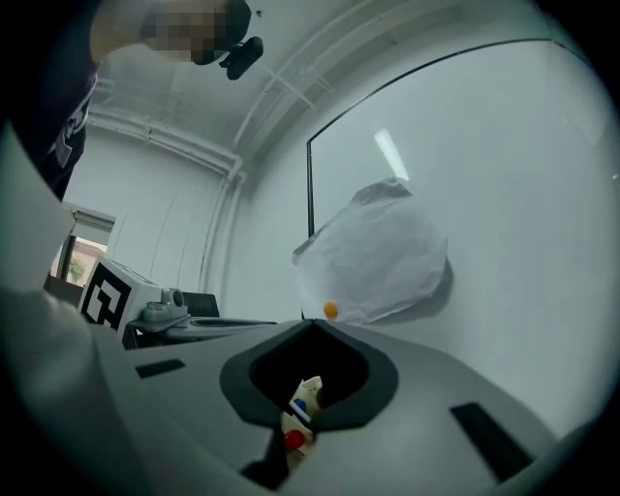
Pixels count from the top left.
1. If I'm looking through this camera, how far away is the spot at pixel (325,332)?
A) 0.08 m
B) 0.58 m
C) 0.16 m
D) 0.30 m
A) 0.08 m
2. nearer the camera? the spot at pixel (241,221) or the spot at pixel (179,224)
A) the spot at pixel (179,224)
B) the spot at pixel (241,221)
A) the spot at pixel (179,224)
3. What's farther from the viewpoint: the spot at pixel (377,215) or the spot at pixel (219,139)?
A) the spot at pixel (219,139)
B) the spot at pixel (377,215)
A) the spot at pixel (219,139)
4. How far is the spot at pixel (249,139) from me, looking through this camera?
A) 1.86 m
B) 0.89 m
A) 1.86 m
